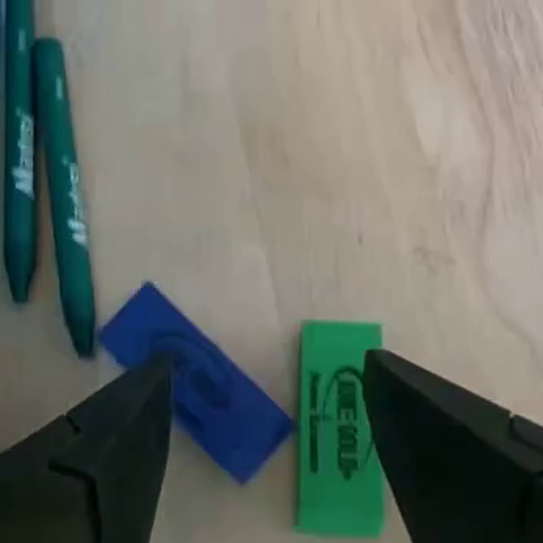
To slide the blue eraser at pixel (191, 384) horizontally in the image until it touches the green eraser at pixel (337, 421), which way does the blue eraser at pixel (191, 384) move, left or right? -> right
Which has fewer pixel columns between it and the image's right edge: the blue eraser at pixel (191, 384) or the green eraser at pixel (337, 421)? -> the green eraser
